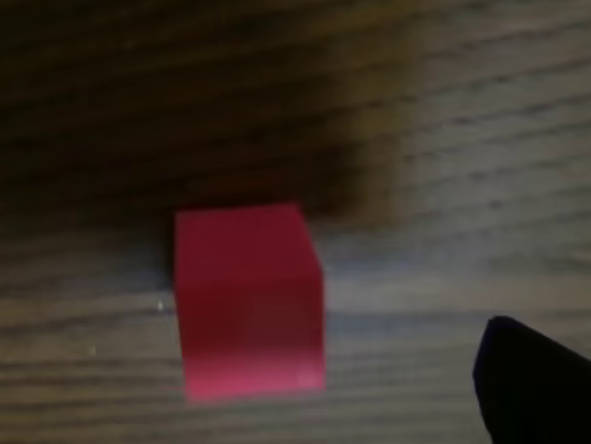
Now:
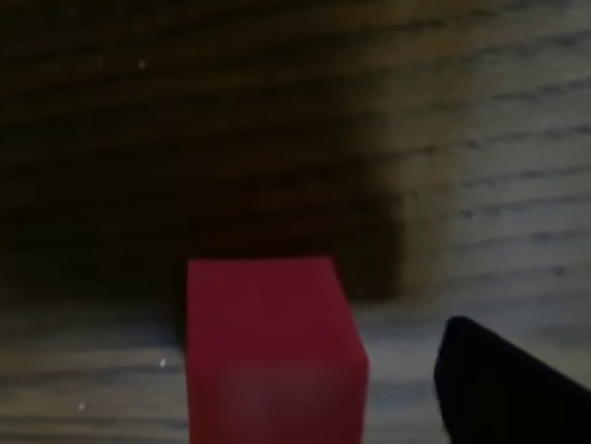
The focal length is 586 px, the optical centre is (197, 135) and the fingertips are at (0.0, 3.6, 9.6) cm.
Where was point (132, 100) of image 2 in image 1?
[121, 75]
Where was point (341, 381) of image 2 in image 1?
[304, 301]
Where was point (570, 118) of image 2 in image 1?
[489, 70]
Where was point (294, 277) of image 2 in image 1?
[266, 223]
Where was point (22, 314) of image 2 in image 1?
[34, 267]
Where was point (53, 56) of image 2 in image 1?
[52, 43]
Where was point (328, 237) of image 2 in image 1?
[294, 184]
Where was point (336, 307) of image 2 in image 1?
[301, 246]
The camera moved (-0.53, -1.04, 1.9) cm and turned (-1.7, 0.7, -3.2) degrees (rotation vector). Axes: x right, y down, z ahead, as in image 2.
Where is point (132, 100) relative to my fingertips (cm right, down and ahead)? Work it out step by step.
Same point in image 1: (121, 75)
Lens distortion: small
With the camera's turn undone = (121, 75) rotated by (1.7, -0.7, 3.2) degrees = (117, 53)
Shift in y = 53 - 100 = -47 px
Pixels from centre = 53 - 135 = -82 px
Depth = (focal length * move down - pixels from centre * move ahead) / shift = (586 * (-1.04) - (-82) * 1.9) / (-47) = (-609.44 - (-155.8)) / (-47) = -453.64 / (-47) = 9.7 cm
Right of the camera = (x - centre x) * depth / focal length = (132 - 197) * 9.7 / 586 = -1.1 cm
Down from the camera = (y - centre y) * depth / focal length = (100 - 135) * 9.7 / 586 = -0.6 cm
From the fingertips = (right, down, depth) - fingertips = (-1.1, -0.6, 9.7) - (0.0, 3.6, 9.6) = (-1.1, -4.2, 0.1) cm
If I closed now, would that point be between the fingertips? no
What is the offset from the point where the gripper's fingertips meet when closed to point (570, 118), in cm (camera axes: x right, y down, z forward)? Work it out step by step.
Same point in image 1: (489, 70)
Lens distortion: small
With the camera's turn undone = (489, 70) rotated by (1.7, -0.7, 3.2) degrees = (485, 69)
Shift in x = 485 - 570 = -85 px
Pixels from centre = 485 - 197 = 288 px
Depth = (focal length * move right - pixels from centre * move ahead) / shift = (586 * (-0.53) - 288 * 1.9) / (-85) = (-310.58 - 547.2) / (-85) = -857.78 / (-85) = 10.1 cm
Right of the camera = (x - centre x) * depth / focal length = (570 - 197) * 10.1 / 586 = 6.4 cm
Down from the camera = (y - centre y) * depth / focal length = (118 - 135) * 10.1 / 586 = -0.3 cm
From the fingertips = (right, down, depth) - fingertips = (6.4, -0.3, 10.1) - (0.0, 3.6, 9.6) = (6.4, -3.9, 0.5) cm
If I closed now, would that point be between the fingertips? no
